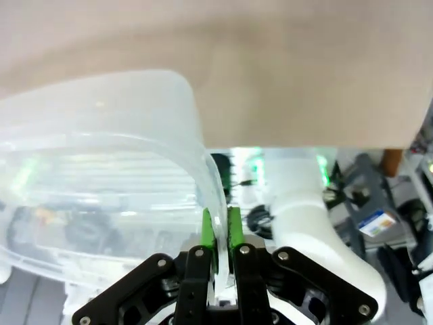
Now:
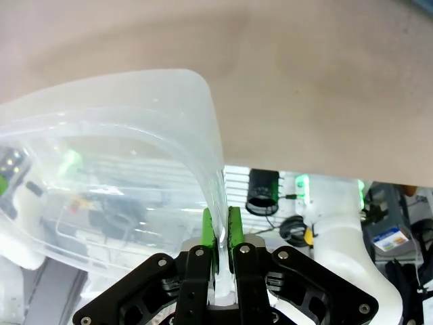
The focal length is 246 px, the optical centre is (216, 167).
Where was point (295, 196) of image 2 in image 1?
[250, 182]
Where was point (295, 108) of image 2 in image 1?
[211, 72]
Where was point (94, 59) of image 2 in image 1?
[22, 59]
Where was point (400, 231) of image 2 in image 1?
[385, 214]
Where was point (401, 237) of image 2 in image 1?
[387, 219]
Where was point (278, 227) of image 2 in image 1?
[245, 220]
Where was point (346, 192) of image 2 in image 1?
[303, 169]
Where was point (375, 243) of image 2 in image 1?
[360, 229]
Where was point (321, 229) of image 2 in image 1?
[277, 210]
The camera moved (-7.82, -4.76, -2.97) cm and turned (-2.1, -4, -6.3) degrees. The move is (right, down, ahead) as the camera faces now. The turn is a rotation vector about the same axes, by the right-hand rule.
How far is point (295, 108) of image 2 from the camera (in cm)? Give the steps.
Same point in image 1: (211, 72)
Lens distortion: too large to triangulate
Depth by eye ≈ 31.2 cm
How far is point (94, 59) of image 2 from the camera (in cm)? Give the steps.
Same point in image 1: (22, 59)
Lens distortion: too large to triangulate
Depth by eye ≈ 30.2 cm
